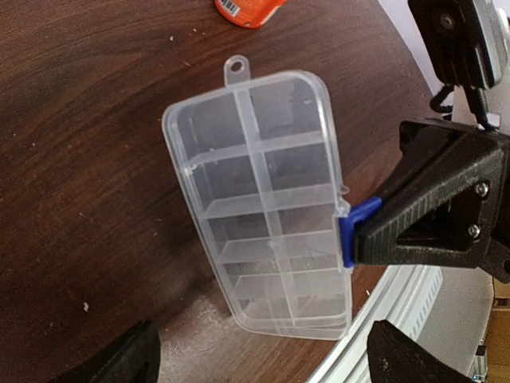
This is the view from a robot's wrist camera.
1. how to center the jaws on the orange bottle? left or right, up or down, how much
Left: 0.5 inches, up: 5.8 inches.
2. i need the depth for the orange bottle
Approx. 7.1 inches.
